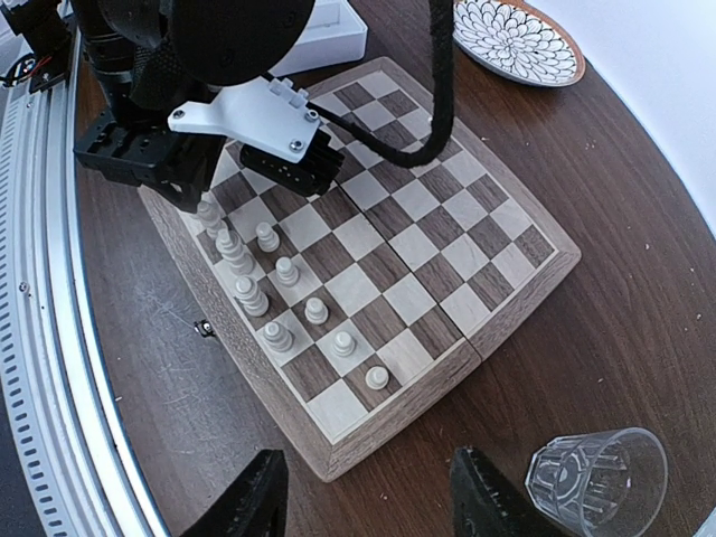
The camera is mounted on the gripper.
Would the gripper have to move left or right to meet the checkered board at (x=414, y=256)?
Right.
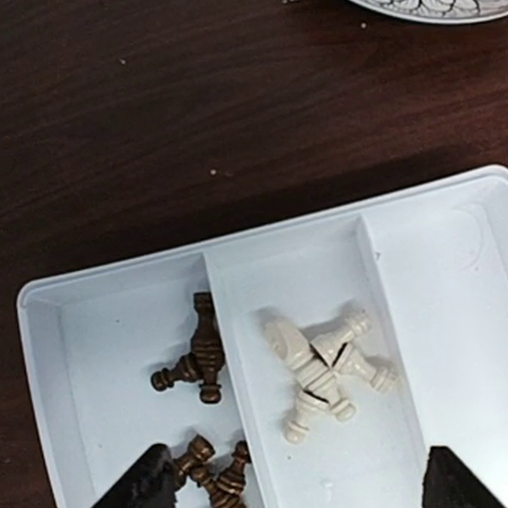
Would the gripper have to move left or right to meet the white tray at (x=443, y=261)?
Right.
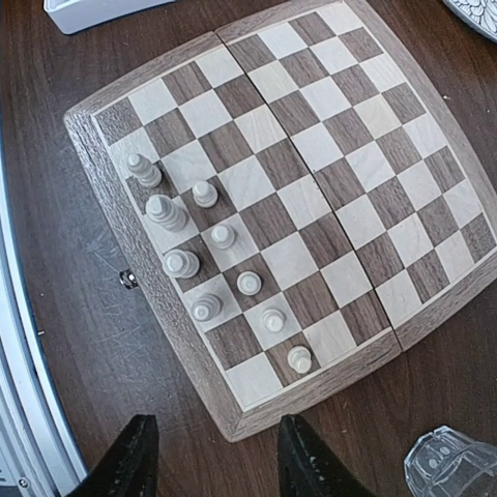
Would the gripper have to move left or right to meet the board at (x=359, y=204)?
Right.
